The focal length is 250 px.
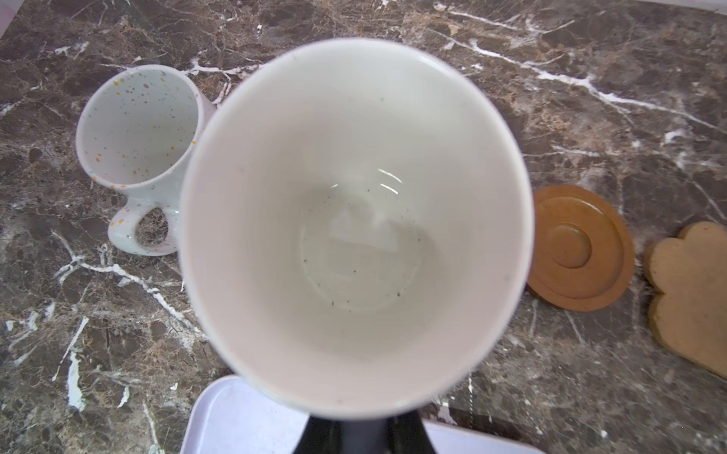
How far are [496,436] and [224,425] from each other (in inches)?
8.99

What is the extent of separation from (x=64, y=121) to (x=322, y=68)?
41.4 cm

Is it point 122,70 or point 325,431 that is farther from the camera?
point 122,70

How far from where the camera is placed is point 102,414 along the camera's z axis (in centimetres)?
22.8

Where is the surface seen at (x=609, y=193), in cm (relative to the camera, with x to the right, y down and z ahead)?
(24.8, -3.1, 25.4)

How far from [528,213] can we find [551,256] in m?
0.223

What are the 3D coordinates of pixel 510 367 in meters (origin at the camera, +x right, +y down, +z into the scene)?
(0.131, 0.115, 0.223)

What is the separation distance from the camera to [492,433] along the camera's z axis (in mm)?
213

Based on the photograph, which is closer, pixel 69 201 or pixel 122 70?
pixel 69 201

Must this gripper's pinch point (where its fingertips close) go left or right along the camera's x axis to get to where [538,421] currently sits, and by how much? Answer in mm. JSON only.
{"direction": "right", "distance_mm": 150}

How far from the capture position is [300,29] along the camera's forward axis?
31.5cm

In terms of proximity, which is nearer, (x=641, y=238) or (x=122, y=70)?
(x=641, y=238)

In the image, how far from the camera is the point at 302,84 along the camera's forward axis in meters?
0.073

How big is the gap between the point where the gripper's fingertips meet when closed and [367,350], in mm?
19

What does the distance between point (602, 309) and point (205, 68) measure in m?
0.483

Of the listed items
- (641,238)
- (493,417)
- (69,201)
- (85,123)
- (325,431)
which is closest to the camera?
(325,431)

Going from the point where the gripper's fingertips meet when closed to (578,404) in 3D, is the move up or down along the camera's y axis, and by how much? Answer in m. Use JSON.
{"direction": "down", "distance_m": 0.090}

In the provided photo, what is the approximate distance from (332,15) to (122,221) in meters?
0.311

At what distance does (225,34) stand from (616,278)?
486mm

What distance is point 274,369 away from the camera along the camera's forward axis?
61mm

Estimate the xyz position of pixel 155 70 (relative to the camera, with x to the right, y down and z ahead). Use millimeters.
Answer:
(-149, -106, 184)

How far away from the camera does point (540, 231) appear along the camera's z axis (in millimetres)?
240

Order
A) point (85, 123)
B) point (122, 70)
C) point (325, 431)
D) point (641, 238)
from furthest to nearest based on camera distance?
point (122, 70) → point (641, 238) → point (85, 123) → point (325, 431)

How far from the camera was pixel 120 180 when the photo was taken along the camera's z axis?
0.185 metres

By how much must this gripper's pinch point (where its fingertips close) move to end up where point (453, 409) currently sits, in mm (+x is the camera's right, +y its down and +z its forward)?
(80, 96, 123)

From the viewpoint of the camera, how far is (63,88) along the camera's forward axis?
1.019ft

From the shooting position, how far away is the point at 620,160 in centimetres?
26.1
